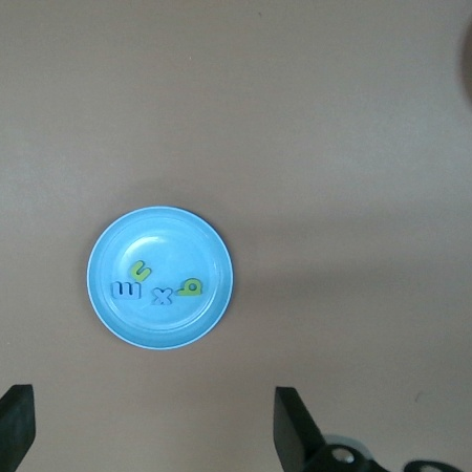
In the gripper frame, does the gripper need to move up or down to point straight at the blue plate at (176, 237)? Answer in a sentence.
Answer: In the gripper's own frame, the vertical direction toward the blue plate at (176, 237) is up.
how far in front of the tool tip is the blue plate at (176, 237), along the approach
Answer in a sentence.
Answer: For the fingertips to be even with the blue plate at (176, 237), the arm must advance 41.2 centimeters.
